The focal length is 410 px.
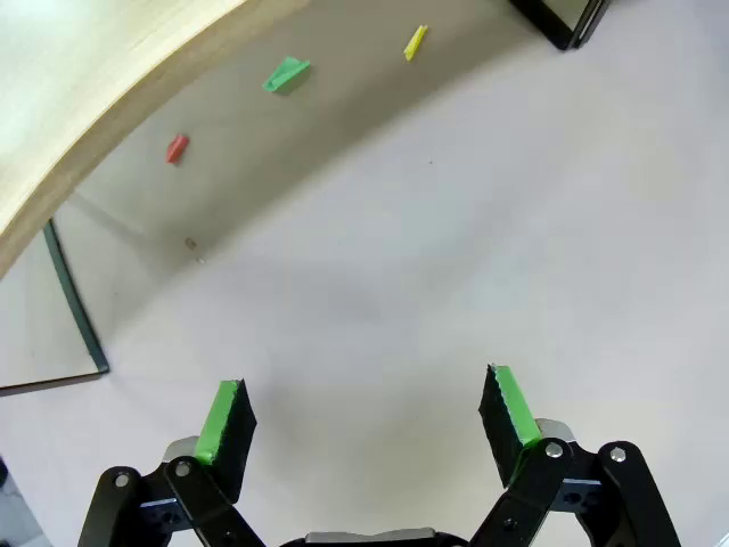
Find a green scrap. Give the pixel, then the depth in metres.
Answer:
(286, 76), 0.252 metres

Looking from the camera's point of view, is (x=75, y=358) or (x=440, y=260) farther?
(x=75, y=358)

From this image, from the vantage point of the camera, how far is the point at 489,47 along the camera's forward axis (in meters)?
0.239

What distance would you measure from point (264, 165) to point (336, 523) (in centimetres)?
23.0

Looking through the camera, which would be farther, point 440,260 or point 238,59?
point 238,59

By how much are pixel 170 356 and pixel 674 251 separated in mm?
338

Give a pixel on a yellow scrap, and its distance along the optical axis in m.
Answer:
(416,42), 0.242 m

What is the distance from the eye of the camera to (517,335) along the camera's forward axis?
0.225 metres

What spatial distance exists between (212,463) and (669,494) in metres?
0.293

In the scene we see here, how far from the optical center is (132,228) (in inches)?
10.11

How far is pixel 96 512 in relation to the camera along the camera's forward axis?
0.068 meters

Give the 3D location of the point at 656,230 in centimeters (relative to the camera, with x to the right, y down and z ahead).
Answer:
(18.7, -3.1, 21.9)

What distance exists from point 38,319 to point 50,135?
0.265m

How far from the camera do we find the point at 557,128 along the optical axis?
0.230 metres

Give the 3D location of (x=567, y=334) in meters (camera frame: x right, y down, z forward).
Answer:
(0.119, 0.032, 0.222)

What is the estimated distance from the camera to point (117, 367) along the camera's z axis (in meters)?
0.251

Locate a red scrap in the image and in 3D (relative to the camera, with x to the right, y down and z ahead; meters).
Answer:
(177, 149), at (-0.129, -0.089, 0.255)

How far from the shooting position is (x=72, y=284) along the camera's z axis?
0.261m

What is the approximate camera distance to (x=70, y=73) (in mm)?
87
